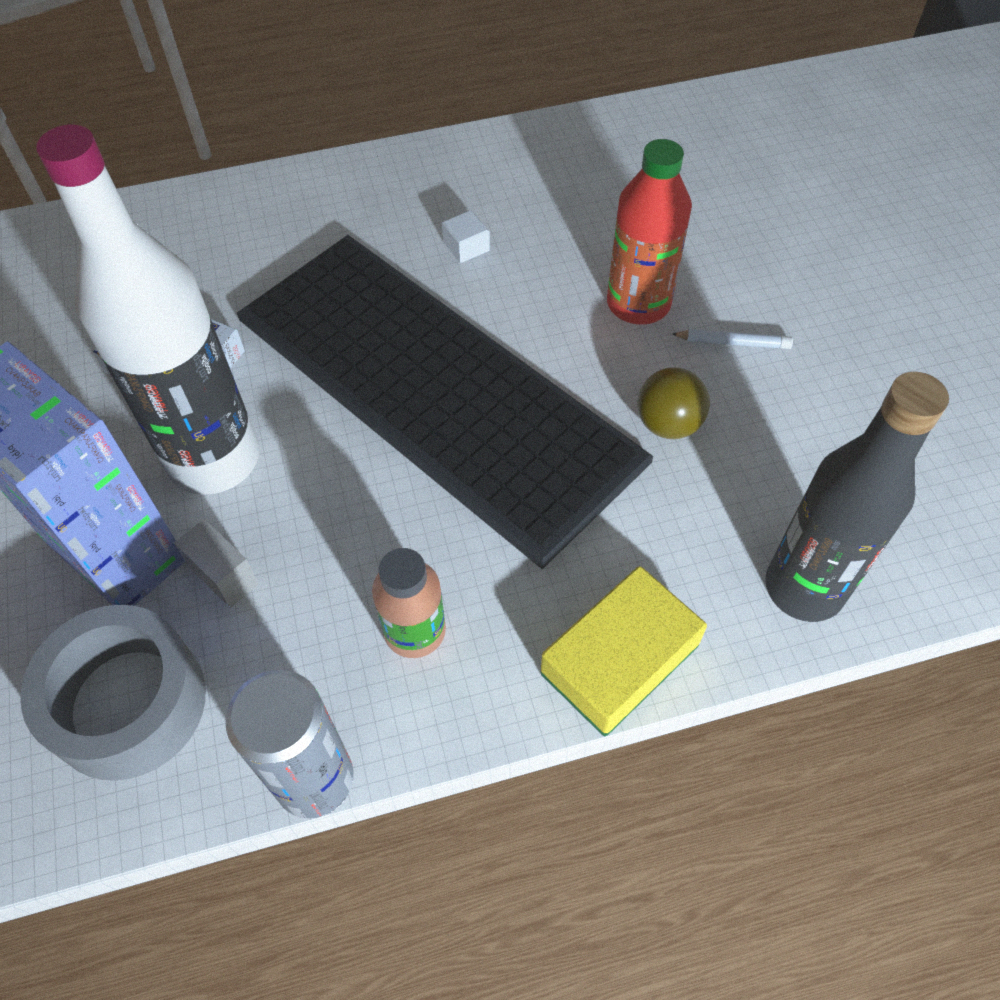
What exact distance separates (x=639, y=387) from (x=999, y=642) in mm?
1139

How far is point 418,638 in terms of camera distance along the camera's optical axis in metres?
0.659

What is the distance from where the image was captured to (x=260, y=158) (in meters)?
2.265

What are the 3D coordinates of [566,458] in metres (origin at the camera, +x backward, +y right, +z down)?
(-0.757, 0.052, -0.032)

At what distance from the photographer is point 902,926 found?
1.400 meters

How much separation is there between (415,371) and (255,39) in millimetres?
2095

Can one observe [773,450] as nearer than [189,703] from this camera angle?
No

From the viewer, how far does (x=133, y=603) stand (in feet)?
2.316

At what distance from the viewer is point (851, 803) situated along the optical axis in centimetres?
149.0

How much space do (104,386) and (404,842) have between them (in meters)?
0.915

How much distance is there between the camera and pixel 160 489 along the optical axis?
2.498 ft

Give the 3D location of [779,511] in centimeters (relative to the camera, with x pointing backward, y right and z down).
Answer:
(-74.7, 21.6, 0.9)

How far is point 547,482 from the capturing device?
2.434ft

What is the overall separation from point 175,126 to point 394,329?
1.818 m

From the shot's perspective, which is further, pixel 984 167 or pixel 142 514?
pixel 984 167

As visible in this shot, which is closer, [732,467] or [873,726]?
[732,467]

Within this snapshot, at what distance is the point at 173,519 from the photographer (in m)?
0.747
